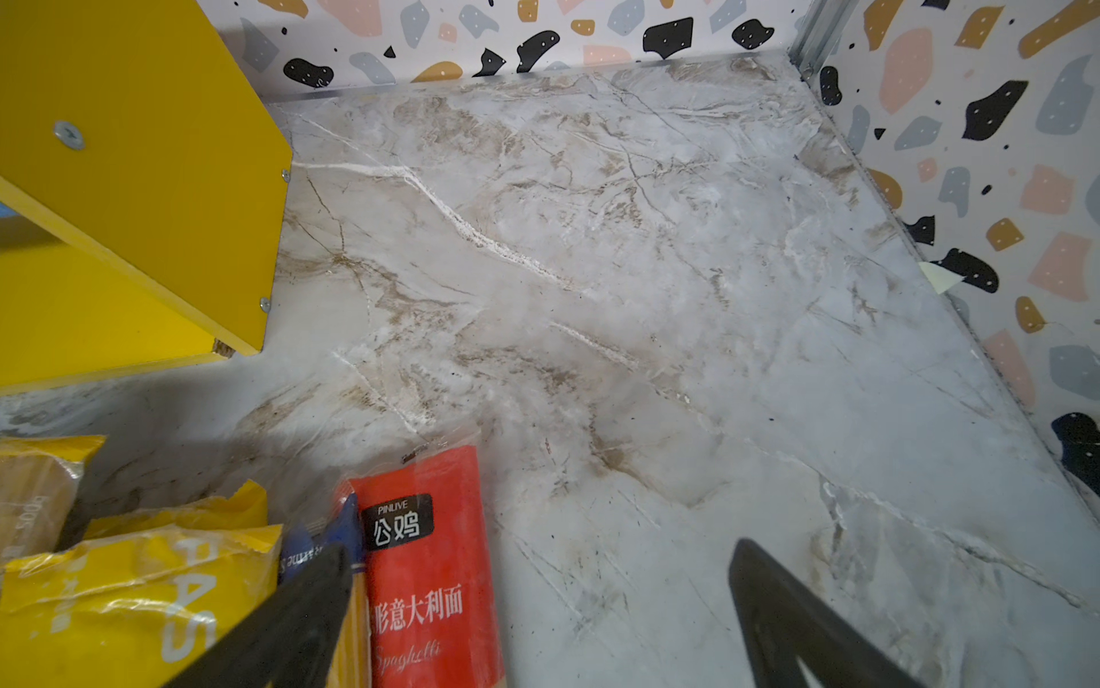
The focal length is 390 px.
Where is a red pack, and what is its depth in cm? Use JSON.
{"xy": [429, 577], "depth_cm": 18.9}
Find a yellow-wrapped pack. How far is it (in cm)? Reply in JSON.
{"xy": [116, 610], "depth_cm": 14.6}
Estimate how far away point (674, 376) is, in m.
0.268
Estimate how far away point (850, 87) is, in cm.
42.4
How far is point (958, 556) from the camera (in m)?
0.220
